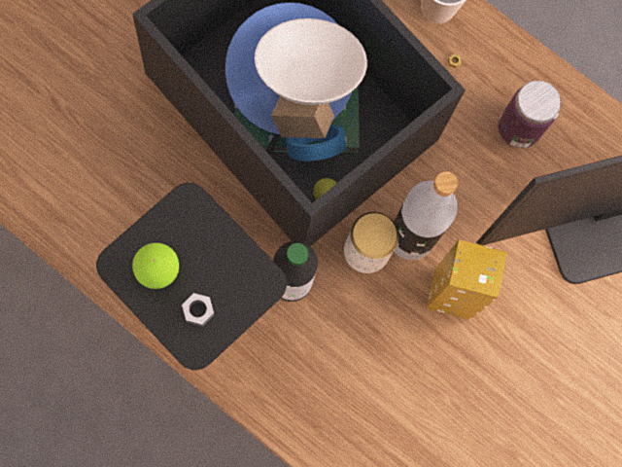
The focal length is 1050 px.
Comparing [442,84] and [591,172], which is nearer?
[591,172]

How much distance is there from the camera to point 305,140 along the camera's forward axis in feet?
5.540

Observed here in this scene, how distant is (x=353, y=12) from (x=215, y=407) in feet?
3.393

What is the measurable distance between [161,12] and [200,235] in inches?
13.83

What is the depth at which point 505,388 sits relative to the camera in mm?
1653

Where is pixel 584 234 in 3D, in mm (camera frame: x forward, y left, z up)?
(1715, -447, -2)

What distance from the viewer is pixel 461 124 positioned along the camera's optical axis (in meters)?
1.760

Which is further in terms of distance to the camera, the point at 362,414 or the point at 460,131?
the point at 460,131

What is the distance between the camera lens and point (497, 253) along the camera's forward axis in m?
1.512

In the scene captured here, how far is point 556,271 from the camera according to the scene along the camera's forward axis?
170.7 cm

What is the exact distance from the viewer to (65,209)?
1.679 metres

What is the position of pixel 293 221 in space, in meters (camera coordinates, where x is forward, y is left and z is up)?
(1.587, 0.027, 0.018)

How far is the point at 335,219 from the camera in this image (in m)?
1.651

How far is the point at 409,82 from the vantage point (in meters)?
1.649

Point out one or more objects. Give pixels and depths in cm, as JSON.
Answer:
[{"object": "box", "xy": [466, 279], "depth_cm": 149.9}, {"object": "bowl", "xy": [310, 61], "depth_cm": 161.4}]

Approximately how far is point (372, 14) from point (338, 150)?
21.2 cm

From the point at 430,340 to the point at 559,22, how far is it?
125.0cm

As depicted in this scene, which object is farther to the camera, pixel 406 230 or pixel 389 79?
pixel 389 79
